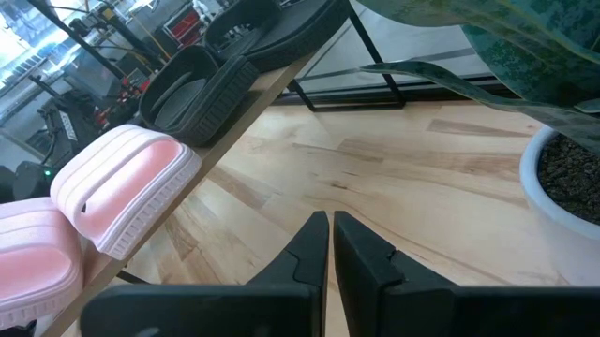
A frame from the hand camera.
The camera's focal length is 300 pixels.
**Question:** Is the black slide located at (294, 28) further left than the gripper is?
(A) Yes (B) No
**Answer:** (A) Yes

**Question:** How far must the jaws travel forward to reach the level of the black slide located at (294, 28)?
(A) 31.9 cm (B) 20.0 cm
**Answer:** (B) 20.0 cm

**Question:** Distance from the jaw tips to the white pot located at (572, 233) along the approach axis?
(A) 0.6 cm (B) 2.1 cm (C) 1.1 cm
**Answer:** (B) 2.1 cm

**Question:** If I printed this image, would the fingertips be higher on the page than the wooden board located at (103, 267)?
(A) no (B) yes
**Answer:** (B) yes

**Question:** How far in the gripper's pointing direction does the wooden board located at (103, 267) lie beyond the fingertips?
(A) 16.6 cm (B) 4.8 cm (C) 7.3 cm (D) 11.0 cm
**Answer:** (D) 11.0 cm

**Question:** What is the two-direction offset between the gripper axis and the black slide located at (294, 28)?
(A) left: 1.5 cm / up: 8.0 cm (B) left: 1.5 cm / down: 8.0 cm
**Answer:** (A) left: 1.5 cm / up: 8.0 cm

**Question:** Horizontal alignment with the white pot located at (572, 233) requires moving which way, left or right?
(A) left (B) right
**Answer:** (B) right

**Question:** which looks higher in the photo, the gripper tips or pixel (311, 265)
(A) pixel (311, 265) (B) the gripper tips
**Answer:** (B) the gripper tips

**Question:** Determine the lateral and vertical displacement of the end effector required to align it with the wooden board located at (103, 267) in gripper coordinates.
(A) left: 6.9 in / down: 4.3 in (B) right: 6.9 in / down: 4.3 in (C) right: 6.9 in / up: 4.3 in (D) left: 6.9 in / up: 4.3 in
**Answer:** (A) left: 6.9 in / down: 4.3 in

